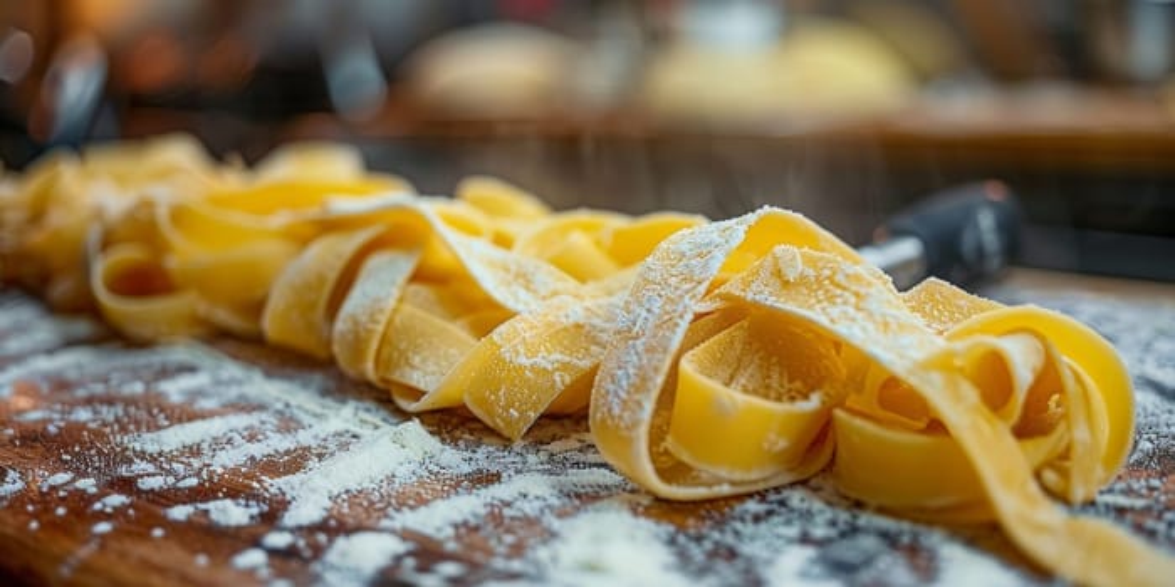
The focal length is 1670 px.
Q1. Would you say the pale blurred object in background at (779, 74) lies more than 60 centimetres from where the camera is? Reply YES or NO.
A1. YES.

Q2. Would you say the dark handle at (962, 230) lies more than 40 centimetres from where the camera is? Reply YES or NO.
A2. YES.

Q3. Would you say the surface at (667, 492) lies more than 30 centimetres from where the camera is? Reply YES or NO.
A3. YES.

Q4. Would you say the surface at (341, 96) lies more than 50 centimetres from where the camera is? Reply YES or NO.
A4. YES.

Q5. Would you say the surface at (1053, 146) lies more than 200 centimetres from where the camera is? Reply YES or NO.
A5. NO.

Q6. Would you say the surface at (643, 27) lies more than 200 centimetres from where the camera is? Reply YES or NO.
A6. NO.

